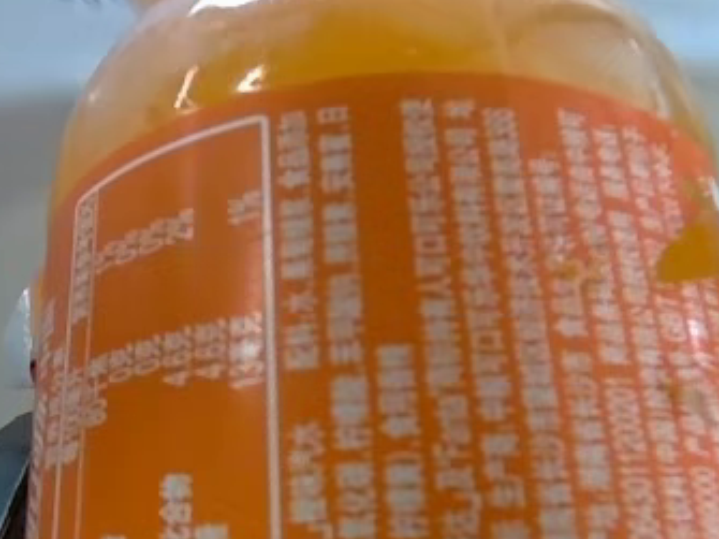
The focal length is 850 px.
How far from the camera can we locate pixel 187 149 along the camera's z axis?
2.44 inches

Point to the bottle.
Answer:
(421, 372)

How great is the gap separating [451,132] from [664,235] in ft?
0.057

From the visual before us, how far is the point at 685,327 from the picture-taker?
6.1cm

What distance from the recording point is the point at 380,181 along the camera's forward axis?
0.191ft

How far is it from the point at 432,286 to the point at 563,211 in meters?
0.011

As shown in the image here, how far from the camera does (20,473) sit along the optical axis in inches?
2.72

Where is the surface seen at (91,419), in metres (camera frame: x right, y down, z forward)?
(-0.019, 0.011, 0.059)

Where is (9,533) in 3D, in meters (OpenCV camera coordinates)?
(-0.028, 0.021, 0.065)

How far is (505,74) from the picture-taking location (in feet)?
0.208

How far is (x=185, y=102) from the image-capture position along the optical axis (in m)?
0.064

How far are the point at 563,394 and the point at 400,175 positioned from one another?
0.018 metres

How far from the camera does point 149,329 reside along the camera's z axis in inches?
2.30

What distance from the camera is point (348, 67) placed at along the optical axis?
0.203 ft

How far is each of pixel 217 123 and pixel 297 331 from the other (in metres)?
0.017
